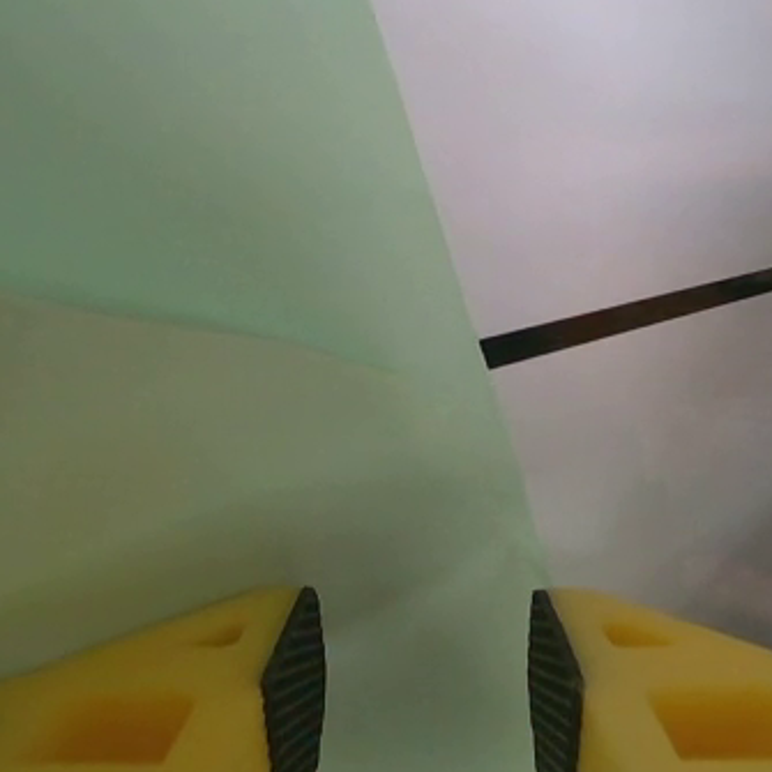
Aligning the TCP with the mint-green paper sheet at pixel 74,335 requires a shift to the left.
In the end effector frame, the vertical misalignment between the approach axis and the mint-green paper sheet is 3.5 cm up.
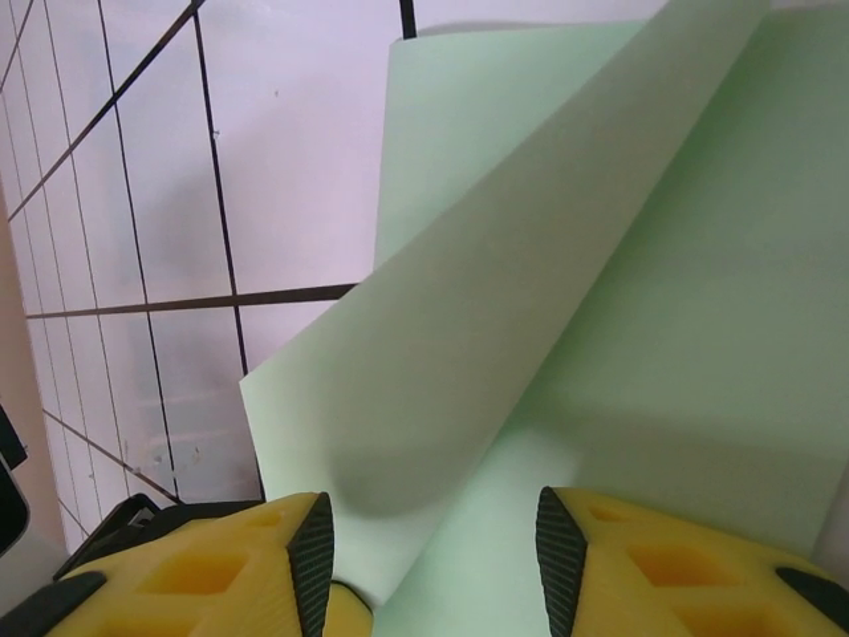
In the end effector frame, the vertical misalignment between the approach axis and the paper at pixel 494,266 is 4.1 cm up.
